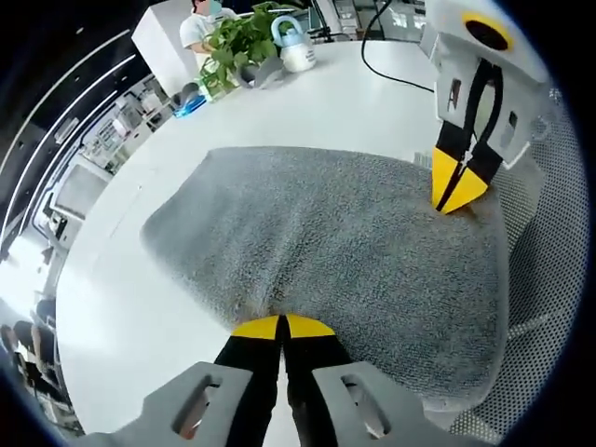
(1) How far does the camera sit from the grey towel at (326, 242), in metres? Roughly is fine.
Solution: I'd say 0.13 metres.
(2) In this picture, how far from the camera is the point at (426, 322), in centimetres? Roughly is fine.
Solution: 8 centimetres.
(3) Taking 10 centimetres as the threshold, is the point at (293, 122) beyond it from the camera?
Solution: Yep.
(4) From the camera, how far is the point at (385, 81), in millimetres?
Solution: Approximately 300 millimetres.
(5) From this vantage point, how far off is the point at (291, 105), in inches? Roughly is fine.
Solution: The point at (291, 105) sits about 12 inches away.
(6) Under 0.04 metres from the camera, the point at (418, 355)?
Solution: Nope.
